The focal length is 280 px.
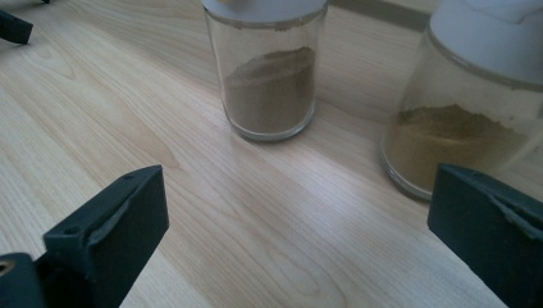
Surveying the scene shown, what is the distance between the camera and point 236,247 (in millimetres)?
178

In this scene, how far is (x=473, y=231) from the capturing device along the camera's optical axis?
7.7 centimetres

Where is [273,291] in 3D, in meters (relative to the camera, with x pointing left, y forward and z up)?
(-0.001, 0.160, -0.080)

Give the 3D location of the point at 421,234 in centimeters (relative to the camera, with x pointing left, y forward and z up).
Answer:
(-9.8, 17.9, -5.2)

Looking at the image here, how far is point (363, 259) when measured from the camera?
170 millimetres

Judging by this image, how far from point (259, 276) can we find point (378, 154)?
0.426ft

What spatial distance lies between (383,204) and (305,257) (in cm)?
6.7

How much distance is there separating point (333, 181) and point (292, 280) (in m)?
0.076

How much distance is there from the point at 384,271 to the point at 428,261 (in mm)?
28

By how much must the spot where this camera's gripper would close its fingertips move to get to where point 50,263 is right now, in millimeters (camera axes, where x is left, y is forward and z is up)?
(53, -57, -16)

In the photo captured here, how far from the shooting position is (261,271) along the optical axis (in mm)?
168

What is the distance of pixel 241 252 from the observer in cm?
17.6

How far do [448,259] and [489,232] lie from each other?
0.118 meters

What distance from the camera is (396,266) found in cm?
16.7

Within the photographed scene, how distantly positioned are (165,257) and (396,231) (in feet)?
0.487

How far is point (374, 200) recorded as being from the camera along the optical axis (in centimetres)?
19.5

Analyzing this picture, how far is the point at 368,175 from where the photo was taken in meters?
0.209

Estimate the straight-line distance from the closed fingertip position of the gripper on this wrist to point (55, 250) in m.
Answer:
0.078

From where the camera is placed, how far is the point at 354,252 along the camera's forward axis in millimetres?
173

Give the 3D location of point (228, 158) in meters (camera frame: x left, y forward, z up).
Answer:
(0.034, 0.222, -0.004)
